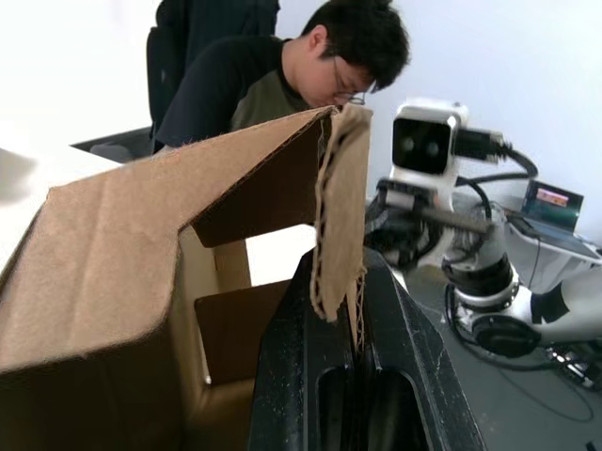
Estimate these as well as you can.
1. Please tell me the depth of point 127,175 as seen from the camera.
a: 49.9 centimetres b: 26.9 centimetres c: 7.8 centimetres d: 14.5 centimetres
c
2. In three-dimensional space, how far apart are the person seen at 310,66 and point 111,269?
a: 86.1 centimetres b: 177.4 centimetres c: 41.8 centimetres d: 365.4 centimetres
a
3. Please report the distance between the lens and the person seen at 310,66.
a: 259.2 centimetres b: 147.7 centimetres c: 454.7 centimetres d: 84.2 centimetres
d
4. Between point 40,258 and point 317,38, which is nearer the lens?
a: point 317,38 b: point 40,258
b
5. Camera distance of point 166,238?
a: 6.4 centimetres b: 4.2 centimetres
a
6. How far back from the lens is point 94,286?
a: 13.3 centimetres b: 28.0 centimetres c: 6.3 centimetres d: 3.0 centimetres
c
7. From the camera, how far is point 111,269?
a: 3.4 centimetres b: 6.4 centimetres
b
